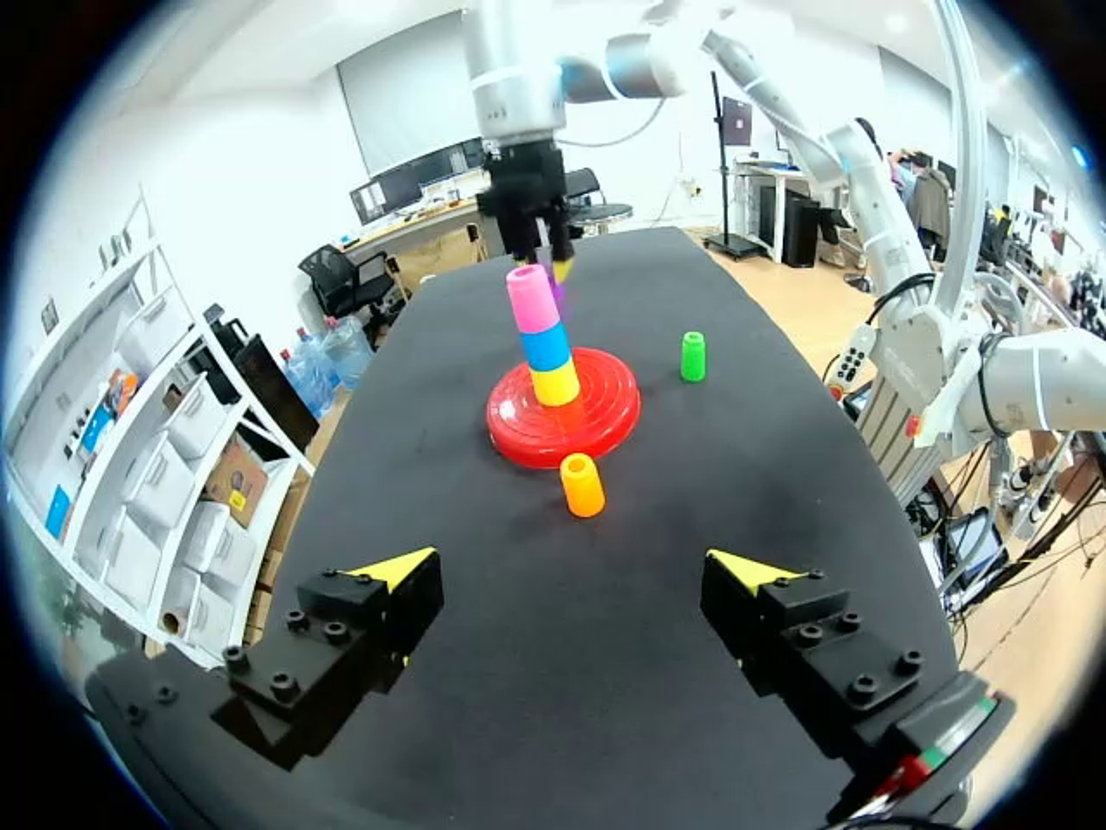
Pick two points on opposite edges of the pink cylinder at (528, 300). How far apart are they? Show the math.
Physical size: about 3.7 cm
Edges: (512, 305), (552, 293)
Size in the image = sqrt((552 - 512)^2 + (305 - 293)^2) = 42 px
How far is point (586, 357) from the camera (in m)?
0.438
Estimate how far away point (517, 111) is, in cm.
26.1
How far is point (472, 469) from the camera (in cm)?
37.5
